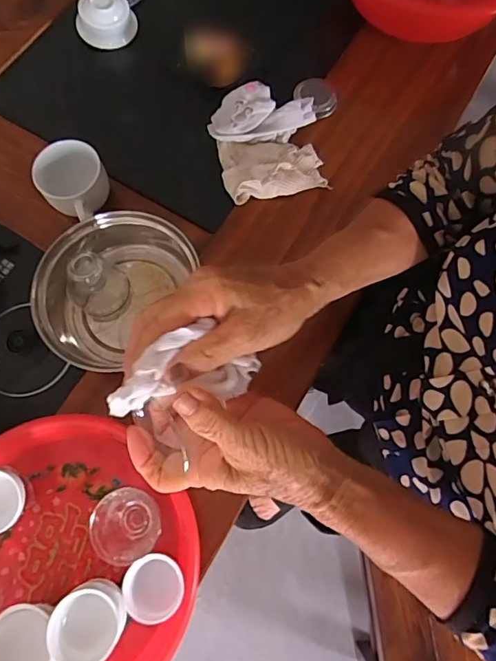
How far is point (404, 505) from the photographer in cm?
32.0

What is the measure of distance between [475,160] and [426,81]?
1.249 ft

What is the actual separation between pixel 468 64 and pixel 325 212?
320mm

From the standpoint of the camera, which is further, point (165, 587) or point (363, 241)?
point (165, 587)

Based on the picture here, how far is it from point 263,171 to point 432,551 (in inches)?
16.59

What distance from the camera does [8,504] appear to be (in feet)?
1.502

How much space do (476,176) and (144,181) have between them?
0.406 m

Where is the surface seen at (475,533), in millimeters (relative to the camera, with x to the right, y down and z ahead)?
(146, 129, 319)

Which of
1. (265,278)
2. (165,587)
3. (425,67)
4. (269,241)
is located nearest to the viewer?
(265,278)

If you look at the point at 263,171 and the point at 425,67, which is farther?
the point at 425,67

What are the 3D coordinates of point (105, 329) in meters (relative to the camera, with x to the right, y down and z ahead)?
(-0.151, -0.004, 0.508)

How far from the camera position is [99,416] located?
502 millimetres

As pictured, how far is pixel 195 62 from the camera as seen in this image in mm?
629

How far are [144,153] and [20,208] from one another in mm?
168

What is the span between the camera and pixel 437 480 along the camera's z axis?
40.3cm

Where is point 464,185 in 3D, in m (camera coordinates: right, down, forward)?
(0.162, -0.110, 0.344)

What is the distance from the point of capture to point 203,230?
569 mm

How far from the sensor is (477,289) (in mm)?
301

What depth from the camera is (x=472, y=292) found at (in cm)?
30.6

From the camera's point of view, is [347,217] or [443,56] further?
[443,56]

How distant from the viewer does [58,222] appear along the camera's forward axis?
56.8cm

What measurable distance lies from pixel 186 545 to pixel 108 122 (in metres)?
0.510

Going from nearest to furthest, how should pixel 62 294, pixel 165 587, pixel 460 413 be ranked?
pixel 460 413 < pixel 165 587 < pixel 62 294
